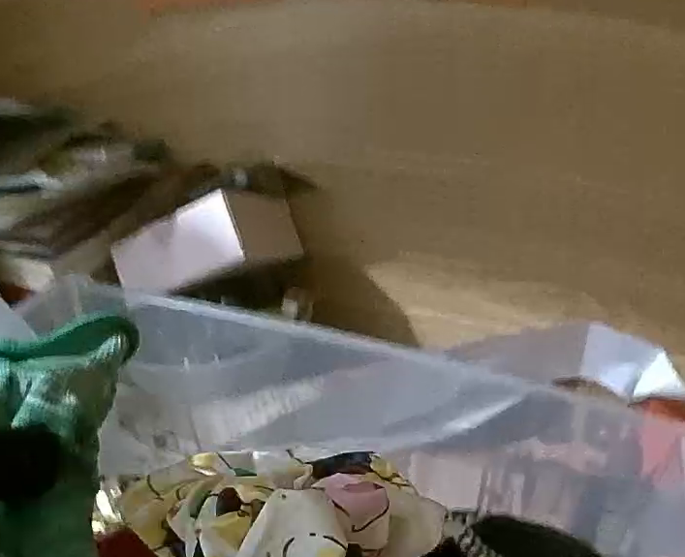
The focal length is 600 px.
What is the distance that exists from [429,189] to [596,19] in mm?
122

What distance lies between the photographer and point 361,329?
13.54 inches

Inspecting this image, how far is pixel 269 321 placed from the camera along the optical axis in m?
0.21

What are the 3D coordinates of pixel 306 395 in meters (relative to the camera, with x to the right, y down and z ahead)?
(-0.015, 0.049, 0.249)

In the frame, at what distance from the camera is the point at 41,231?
0.840ft

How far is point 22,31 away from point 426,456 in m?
0.36

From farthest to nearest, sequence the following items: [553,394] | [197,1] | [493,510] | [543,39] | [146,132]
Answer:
[146,132] → [197,1] → [543,39] → [493,510] → [553,394]

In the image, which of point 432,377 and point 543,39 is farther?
point 543,39

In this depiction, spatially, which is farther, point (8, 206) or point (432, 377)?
point (8, 206)

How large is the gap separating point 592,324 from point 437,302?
0.278ft

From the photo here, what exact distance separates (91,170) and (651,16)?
0.28m

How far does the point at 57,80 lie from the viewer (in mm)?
344

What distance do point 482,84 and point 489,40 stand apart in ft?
0.07

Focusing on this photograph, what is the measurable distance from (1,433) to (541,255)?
253 mm

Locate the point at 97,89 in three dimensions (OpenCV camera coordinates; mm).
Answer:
(-145, -124, 339)

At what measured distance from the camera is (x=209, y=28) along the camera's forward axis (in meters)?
0.30

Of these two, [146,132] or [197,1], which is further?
[146,132]

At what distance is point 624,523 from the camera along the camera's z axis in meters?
0.20

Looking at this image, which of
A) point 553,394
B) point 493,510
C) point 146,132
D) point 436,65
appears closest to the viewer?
point 553,394

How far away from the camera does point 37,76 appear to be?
1.140ft

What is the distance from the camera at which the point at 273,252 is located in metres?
0.29

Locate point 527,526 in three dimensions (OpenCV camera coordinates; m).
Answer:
(0.063, 0.078, 0.178)

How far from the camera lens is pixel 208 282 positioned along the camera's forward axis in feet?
0.92
